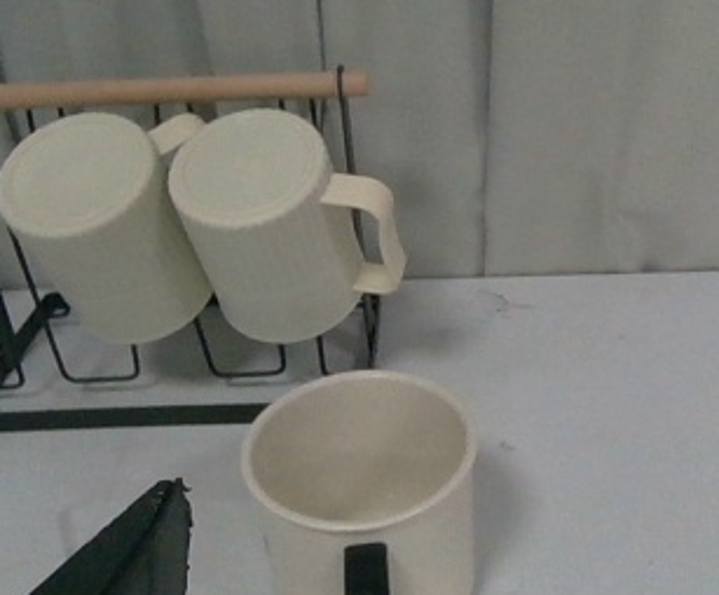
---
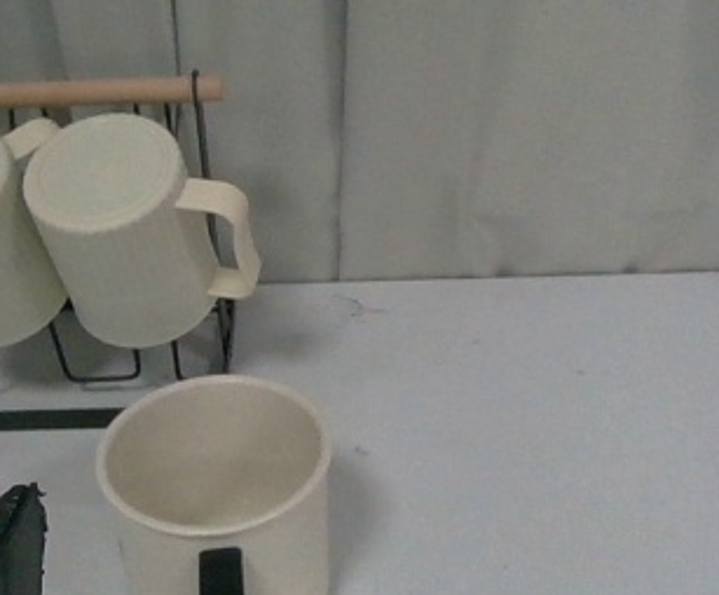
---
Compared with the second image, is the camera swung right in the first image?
No.
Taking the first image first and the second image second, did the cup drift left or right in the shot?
Left.
